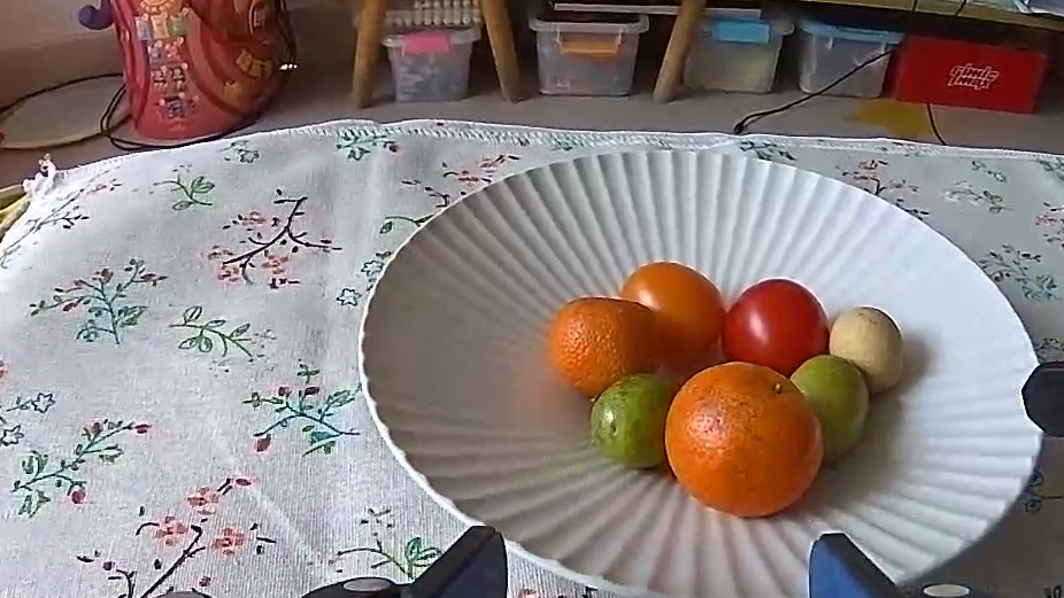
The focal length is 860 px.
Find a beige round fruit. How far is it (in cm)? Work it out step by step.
Location: (869, 348)
Edges: (839, 316), (900, 373)
Span in pixels = √((900 - 839)² + (373 - 316)²) = 83 px
Physical span ≈ 2.7 cm
Distance = focal length × physical span / span in pixels = 860 × 2.7 / 83 = 28.0 cm
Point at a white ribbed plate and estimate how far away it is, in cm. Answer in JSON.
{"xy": [498, 303], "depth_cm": 28.3}
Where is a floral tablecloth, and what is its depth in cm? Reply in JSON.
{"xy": [109, 371], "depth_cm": 26.3}
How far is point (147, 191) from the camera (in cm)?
32.8
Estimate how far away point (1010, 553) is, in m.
0.25
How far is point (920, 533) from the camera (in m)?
0.21
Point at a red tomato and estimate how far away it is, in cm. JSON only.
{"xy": [773, 325], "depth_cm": 27.0}
